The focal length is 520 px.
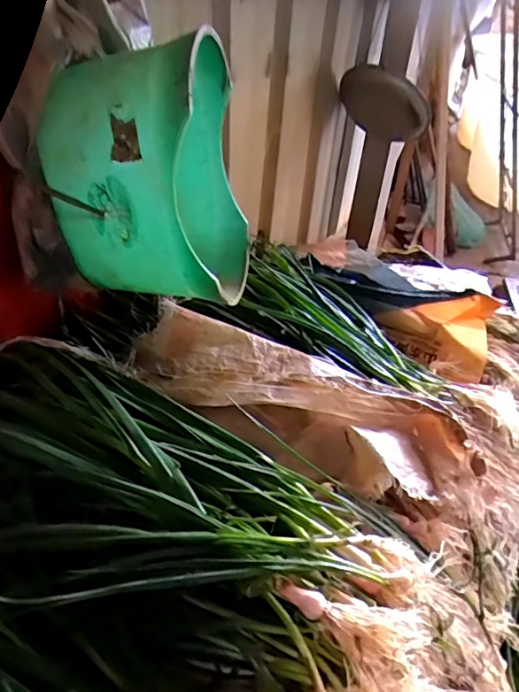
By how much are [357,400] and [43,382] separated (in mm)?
377

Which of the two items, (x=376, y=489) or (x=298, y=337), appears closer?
(x=376, y=489)

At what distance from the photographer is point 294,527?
503mm

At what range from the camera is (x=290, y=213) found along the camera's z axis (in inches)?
53.31

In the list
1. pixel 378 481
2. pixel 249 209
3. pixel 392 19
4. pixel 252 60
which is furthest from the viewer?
pixel 392 19

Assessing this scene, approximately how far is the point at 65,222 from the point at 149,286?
12.0 cm

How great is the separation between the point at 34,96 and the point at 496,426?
702 millimetres

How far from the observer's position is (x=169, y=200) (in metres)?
0.55

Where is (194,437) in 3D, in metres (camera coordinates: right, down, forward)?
(-0.072, 0.101, 0.573)

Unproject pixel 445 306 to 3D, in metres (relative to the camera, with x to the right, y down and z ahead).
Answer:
(0.343, -0.073, 0.956)

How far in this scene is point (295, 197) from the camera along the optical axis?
1347mm

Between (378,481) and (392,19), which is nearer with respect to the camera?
(378,481)

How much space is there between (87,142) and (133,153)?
0.05 metres

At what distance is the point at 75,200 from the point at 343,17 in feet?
3.29

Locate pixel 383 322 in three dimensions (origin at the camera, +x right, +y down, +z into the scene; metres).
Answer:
(0.241, -0.045, 1.006)

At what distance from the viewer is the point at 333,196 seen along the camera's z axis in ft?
5.01

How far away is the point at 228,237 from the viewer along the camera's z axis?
2.543 feet

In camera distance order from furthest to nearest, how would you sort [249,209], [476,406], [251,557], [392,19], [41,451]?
[392,19] > [249,209] > [476,406] > [41,451] > [251,557]

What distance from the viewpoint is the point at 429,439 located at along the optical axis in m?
0.66

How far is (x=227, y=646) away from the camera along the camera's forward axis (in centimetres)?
45.4

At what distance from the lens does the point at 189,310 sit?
2.432 feet

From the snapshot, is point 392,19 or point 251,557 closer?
point 251,557

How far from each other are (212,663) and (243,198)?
938mm
